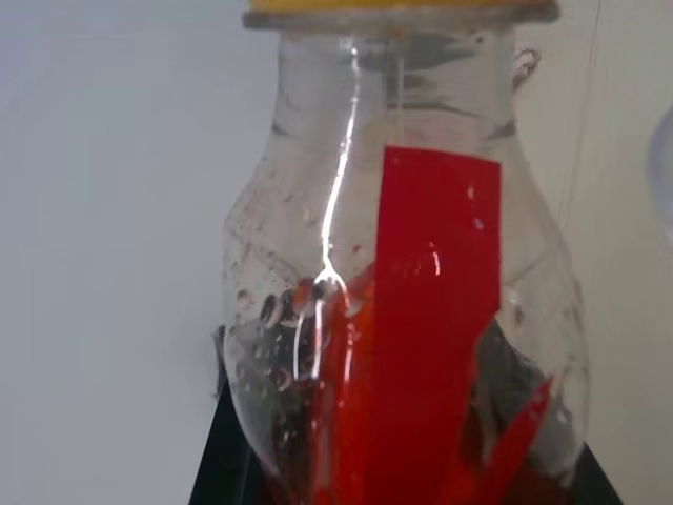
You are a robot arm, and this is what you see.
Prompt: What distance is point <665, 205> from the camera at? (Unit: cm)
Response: The z-distance from the camera to point <665, 205> is 25.6 cm.

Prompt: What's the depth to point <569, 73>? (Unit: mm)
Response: Along the camera's viewing axis, point <569, 73> is 366 mm out.

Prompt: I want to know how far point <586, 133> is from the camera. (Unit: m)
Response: From the viewpoint of this photo, point <586, 133> is 0.345 m away.

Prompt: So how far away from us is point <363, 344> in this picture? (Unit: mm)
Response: In camera coordinates, point <363, 344> has a depth of 70 mm.

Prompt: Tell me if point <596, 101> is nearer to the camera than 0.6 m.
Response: yes

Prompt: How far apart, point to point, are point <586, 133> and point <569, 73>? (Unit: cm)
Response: Point <586, 133> and point <569, 73> are 6.4 cm apart.

